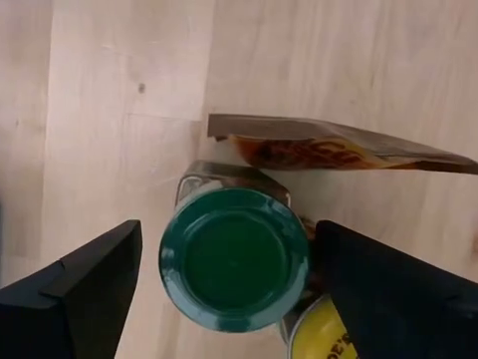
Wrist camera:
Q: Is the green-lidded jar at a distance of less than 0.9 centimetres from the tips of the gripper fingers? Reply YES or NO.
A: NO.
